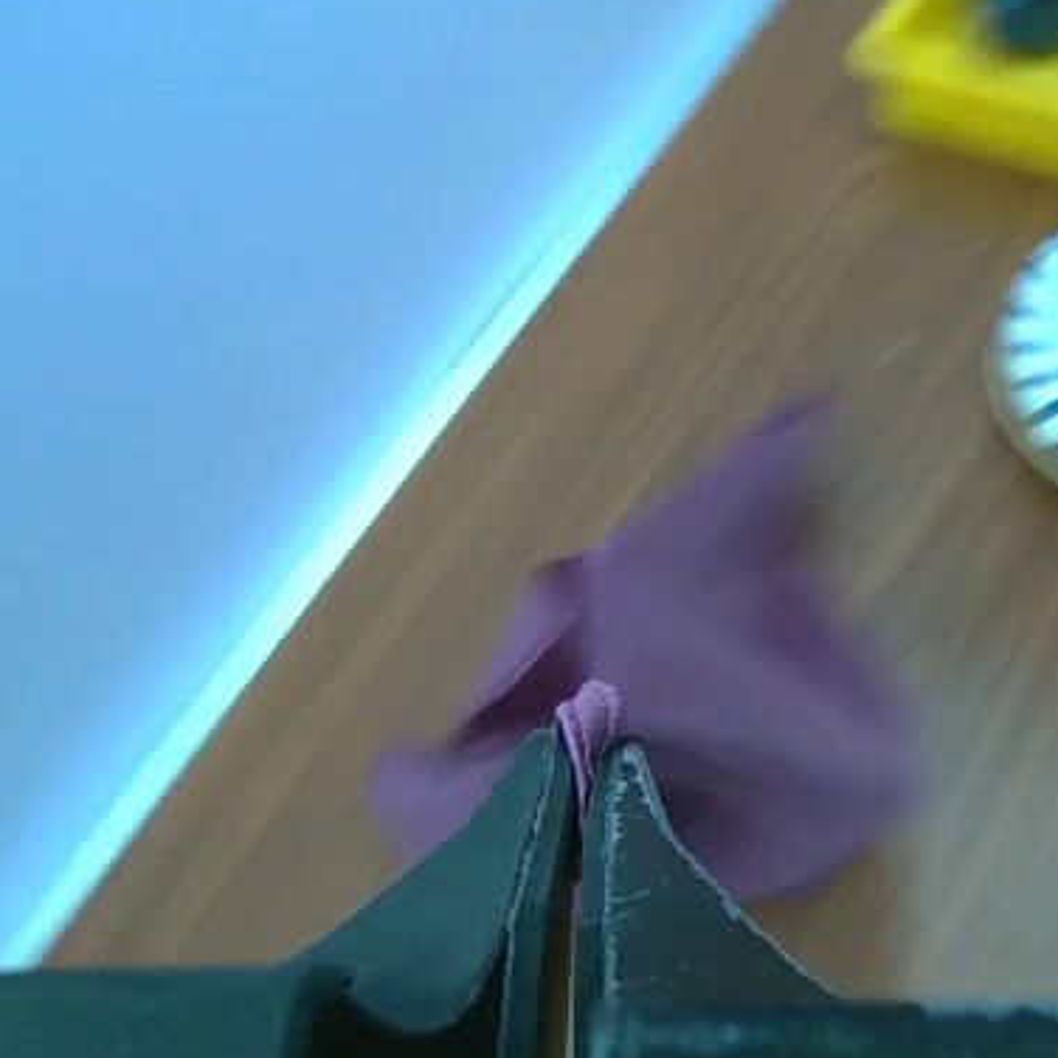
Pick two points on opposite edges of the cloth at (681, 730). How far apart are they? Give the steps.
Real span ≈ 21.2 cm
Endpoints: (570, 558), (782, 887)
Span in the image = √((782 - 570)² + (887 - 558)²) = 391 px
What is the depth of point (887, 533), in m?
0.594
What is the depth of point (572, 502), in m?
0.637
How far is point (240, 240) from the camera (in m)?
0.545
